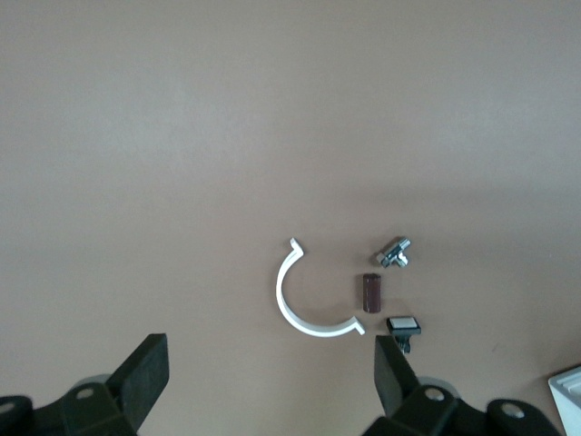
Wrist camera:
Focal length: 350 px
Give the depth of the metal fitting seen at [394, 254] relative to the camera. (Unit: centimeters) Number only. 57.3
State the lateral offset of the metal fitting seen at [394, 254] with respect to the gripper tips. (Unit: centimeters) 17.4 right
